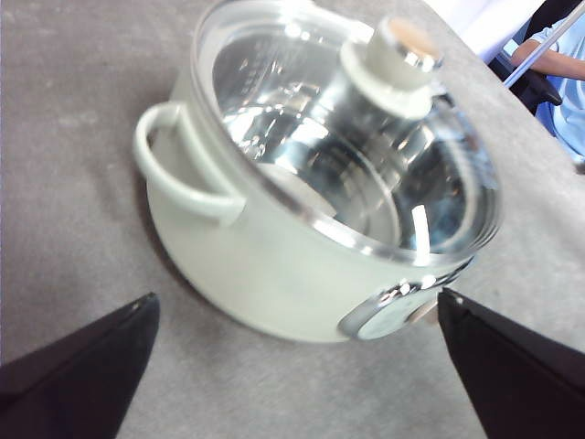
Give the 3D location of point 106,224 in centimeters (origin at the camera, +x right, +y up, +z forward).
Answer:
(-14.3, -0.3, 31.0)

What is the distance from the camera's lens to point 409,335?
0.38m

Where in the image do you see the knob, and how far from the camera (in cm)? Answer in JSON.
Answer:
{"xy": [395, 50], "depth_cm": 23.9}

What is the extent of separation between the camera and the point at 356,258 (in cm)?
22.0

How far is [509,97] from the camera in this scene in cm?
87.2

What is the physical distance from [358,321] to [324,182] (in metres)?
0.18

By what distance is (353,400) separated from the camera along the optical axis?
31.8cm

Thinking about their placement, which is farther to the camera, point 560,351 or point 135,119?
point 135,119

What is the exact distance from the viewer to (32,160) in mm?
314

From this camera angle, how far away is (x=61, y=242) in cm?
28.7

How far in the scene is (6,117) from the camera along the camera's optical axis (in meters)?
0.33

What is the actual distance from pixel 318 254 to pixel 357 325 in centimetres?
7.0

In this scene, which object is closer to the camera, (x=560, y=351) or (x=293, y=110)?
(x=560, y=351)

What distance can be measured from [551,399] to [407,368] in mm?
292

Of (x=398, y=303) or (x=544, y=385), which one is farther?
(x=398, y=303)

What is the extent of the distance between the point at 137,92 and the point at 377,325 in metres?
0.31

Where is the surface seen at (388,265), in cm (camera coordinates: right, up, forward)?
(4.8, -2.5, 22.6)

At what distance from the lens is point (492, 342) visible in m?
0.10
